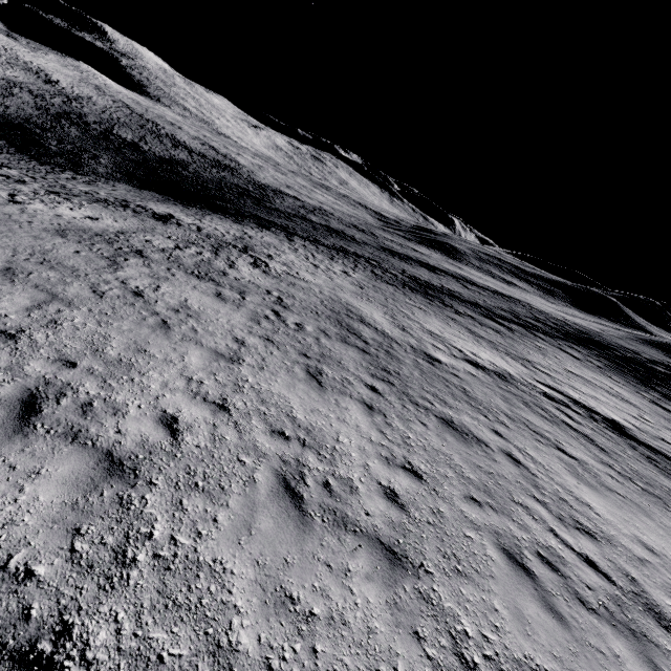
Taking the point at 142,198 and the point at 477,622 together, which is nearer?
the point at 477,622

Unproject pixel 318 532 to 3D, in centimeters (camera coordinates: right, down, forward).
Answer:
(-25, 283, 484)

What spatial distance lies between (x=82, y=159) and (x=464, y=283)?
59.7m

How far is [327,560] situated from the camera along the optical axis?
4496mm

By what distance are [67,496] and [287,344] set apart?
714 cm

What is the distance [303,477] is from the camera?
5.70 metres

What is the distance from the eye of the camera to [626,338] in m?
42.0

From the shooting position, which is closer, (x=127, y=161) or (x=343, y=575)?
(x=343, y=575)

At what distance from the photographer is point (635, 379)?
27828 mm

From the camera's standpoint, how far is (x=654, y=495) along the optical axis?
10.8m

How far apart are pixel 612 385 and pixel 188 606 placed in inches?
1168

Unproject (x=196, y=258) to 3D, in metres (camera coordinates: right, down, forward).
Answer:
(-7.16, -3.97, 17.28)

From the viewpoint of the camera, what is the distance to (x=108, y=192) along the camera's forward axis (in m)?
35.3

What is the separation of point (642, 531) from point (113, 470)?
11.6 m

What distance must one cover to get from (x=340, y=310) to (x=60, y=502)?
14098mm

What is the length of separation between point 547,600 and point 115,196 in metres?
41.7

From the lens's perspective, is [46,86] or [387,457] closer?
[387,457]

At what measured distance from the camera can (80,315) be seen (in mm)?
7941

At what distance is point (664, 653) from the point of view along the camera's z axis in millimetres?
5156

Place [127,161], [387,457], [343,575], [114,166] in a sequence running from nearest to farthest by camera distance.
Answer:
1. [343,575]
2. [387,457]
3. [114,166]
4. [127,161]

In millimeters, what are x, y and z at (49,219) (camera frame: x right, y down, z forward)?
(-12620, -5118, 14820)

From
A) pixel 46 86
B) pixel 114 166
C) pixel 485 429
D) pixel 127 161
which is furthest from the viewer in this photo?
pixel 46 86

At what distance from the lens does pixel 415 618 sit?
167 inches
